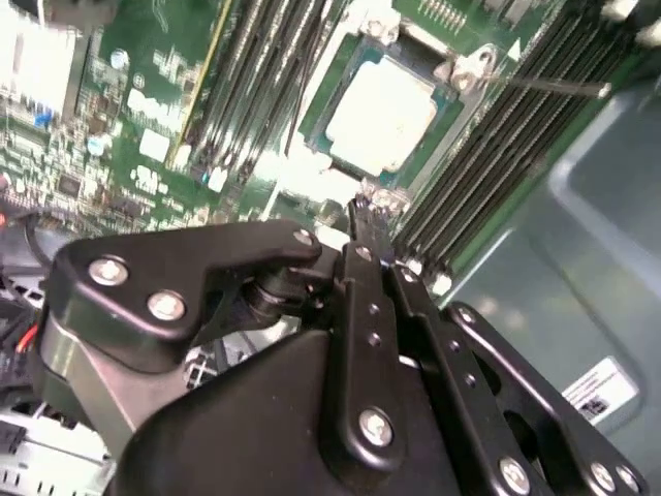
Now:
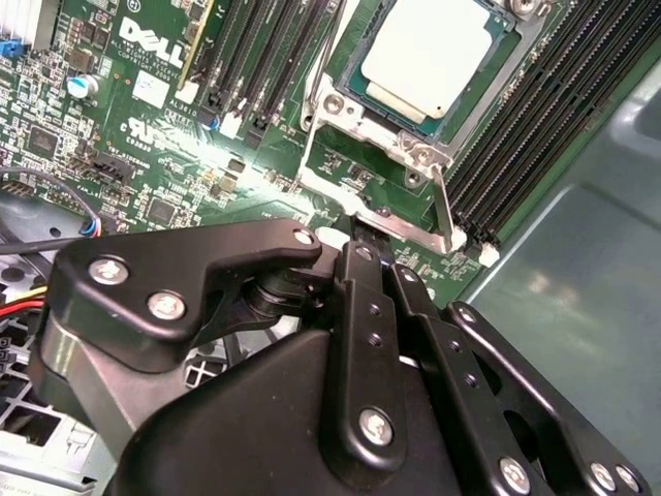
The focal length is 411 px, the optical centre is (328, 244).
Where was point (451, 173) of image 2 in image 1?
[410, 214]
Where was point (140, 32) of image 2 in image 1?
[144, 102]
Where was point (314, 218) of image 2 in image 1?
hidden
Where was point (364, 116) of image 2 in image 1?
[331, 167]
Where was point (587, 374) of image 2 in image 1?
hidden
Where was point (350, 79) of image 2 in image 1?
[318, 138]
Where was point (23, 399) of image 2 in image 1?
hidden
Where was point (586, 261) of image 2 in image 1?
[514, 299]
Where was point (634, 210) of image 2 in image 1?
[552, 259]
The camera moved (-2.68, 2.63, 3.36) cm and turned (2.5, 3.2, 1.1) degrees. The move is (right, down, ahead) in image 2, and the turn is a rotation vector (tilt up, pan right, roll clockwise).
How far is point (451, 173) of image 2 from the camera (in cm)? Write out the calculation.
In image 1: (410, 214)
Lens distortion: small
Corrected for the turn = (410, 214) rotated by (-2.5, -3.2, -1.1) degrees = (386, 231)
Shift in x = 386 − 451 = -65 px
Pixels from centre = 386 − 328 = 58 px
Depth = (focal length × move right − pixels from centre × move ahead) / shift = (411 × (-2.68) − 58 × 3.36) / (-65) = (-1101.48 − 194.88) / (-65) = -1296.36 / (-65) = 19.9 cm
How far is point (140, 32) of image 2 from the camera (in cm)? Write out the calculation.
In image 1: (144, 102)
Lens distortion: small
Corrected for the turn = (144, 102) rotated by (-2.5, -3.2, -1.1) degrees = (116, 122)
Shift in y = 122 − 32 = 90 px
Pixels from centre = 122 − 244 = -122 px
Depth = (focal length × move down − pixels from centre × move ahead) / shift = (411 × 2.63 − (-122) × 3.36) / 90 = (1080.93 − (-409.92)) / 90 = 1490.85 / 90 = 16.6 cm
